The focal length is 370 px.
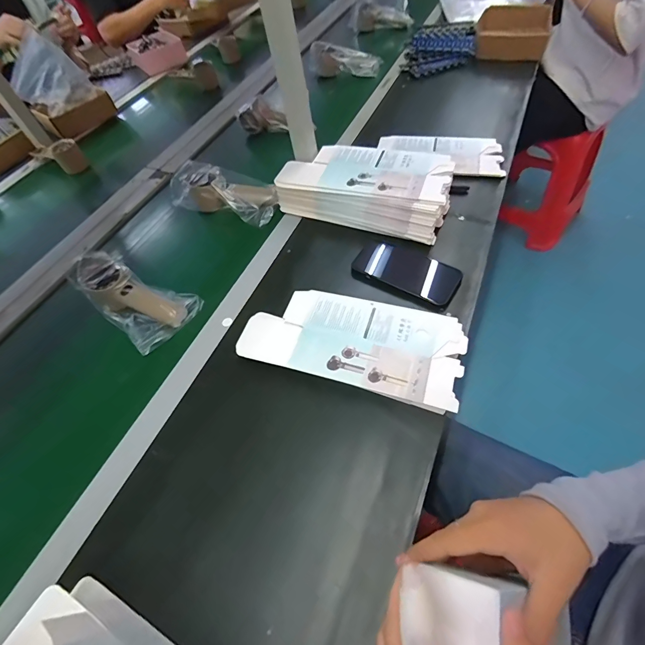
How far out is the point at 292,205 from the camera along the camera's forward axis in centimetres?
62.9

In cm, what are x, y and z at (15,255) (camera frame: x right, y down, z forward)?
(-77.9, -16.9, 92.8)

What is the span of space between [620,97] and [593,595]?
4.344 ft

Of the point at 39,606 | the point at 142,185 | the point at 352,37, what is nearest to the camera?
the point at 39,606

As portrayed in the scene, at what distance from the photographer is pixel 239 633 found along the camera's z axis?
31.9 cm

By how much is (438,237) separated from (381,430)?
12.80 inches

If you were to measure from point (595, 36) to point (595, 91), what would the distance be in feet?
0.445

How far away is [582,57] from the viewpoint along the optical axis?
1029 millimetres

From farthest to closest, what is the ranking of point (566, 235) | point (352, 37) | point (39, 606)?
point (566, 235) → point (352, 37) → point (39, 606)

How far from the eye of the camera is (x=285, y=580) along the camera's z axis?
1.126 ft

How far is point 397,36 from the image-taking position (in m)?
1.129

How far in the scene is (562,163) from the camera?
1301 mm

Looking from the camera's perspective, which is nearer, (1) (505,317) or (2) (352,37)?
(2) (352,37)

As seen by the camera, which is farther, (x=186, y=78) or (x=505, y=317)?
(x=505, y=317)

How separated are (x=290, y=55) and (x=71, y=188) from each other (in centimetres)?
81.7

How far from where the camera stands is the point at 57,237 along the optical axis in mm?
1006

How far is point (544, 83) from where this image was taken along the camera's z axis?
1.112 metres

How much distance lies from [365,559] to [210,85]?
1.183m

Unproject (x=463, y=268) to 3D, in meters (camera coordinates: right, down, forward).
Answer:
(0.201, -0.077, 0.522)

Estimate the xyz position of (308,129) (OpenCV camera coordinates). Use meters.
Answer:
(-0.023, -0.310, 0.588)

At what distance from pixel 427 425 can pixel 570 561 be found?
0.570 feet

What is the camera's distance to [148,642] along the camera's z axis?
0.300 meters

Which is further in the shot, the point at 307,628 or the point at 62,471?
the point at 62,471
